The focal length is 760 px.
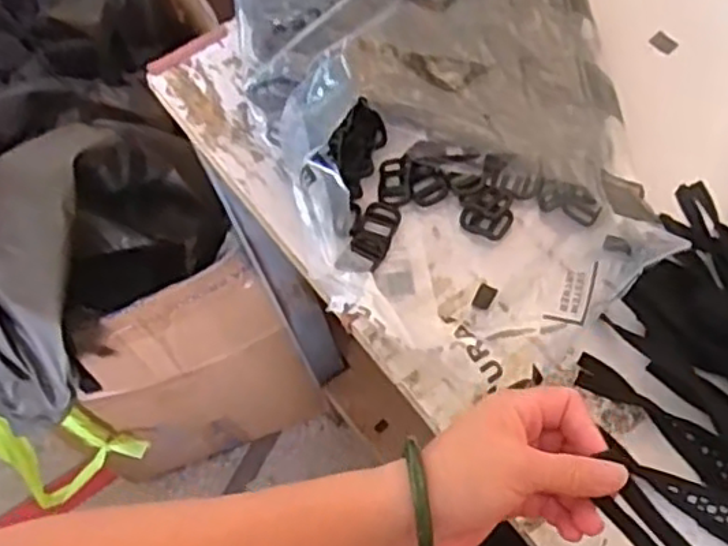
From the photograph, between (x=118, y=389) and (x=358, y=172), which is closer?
(x=358, y=172)

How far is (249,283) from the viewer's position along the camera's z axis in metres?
0.90

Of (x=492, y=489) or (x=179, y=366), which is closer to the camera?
(x=492, y=489)

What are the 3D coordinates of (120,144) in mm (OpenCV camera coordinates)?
(-239, -121, 863)

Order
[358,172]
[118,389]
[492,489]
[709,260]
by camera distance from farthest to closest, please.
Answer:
[118,389] > [358,172] > [709,260] > [492,489]

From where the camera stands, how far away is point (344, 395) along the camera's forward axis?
1.10m

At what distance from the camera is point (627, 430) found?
471 millimetres

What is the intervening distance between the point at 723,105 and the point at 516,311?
243 mm

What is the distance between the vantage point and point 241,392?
1.08 m

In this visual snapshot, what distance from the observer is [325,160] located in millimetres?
510

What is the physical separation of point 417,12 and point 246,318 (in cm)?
46.7

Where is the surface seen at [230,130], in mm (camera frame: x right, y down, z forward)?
(-94, -100, 622)

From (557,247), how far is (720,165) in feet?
0.45

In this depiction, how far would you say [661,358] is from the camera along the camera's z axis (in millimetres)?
484

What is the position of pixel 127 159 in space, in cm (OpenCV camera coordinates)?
(-23.6, -10.8, 87.2)

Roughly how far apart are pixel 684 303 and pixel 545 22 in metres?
0.24

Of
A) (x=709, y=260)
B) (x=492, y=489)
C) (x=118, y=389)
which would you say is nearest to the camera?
(x=492, y=489)

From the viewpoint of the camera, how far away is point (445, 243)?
0.56 meters

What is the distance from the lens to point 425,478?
35.5cm

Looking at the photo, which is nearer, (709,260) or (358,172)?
(709,260)

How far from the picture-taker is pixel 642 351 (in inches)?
19.47

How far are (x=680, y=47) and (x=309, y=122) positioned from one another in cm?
30.3

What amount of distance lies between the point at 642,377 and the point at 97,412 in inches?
29.42
